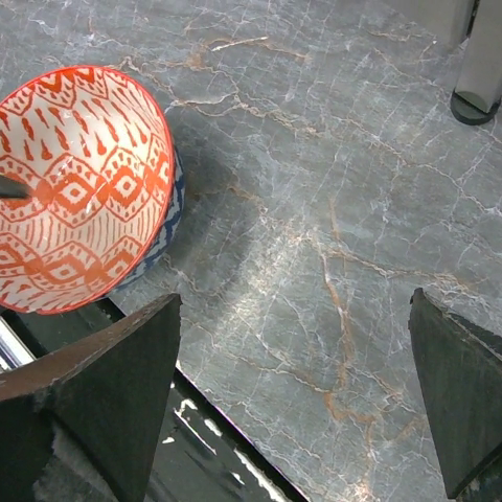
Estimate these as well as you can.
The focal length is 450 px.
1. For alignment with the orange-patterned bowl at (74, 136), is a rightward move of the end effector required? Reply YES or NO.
NO
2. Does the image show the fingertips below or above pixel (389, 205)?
below
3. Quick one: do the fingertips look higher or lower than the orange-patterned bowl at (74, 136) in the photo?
lower
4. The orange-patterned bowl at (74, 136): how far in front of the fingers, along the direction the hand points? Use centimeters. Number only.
12.2
